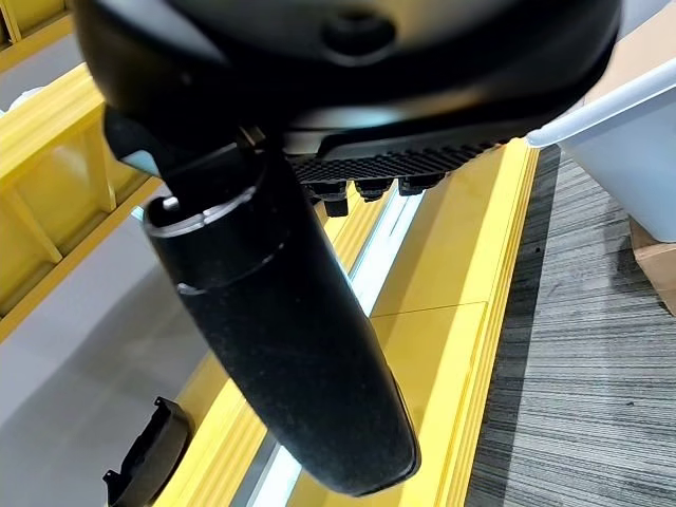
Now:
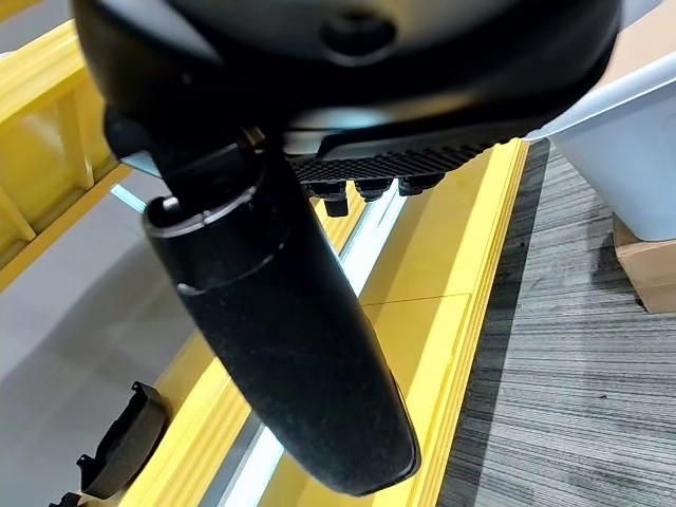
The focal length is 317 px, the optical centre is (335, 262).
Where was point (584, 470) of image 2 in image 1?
[614, 480]
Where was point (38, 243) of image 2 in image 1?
[64, 265]
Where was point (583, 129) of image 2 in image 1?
[592, 134]
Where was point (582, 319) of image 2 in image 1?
[604, 324]
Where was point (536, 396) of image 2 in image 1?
[559, 405]
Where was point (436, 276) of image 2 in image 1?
[451, 284]
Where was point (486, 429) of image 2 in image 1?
[509, 440]
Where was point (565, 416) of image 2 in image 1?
[591, 425]
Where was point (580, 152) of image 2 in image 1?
[590, 156]
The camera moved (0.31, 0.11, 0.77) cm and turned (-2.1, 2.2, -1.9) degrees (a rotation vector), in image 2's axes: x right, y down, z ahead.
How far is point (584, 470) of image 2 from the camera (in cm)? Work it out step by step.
In image 1: (614, 480)
Lens distortion: small
Corrected for the turn = (614, 480) rotated by (2.1, -2.2, 1.9) degrees = (580, 465)
Disparity in y = 465 - 470 = -5 px, too small to triangulate
Depth by eye ≈ 52.7 cm
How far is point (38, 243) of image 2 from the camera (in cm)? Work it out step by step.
In image 1: (64, 265)
Lens distortion: small
Corrected for the turn = (64, 265) rotated by (2.1, -2.2, 1.9) degrees = (42, 244)
Disparity in x = 42 - 38 = 4 px, too small to triangulate
Depth by eye ≈ 47.1 cm
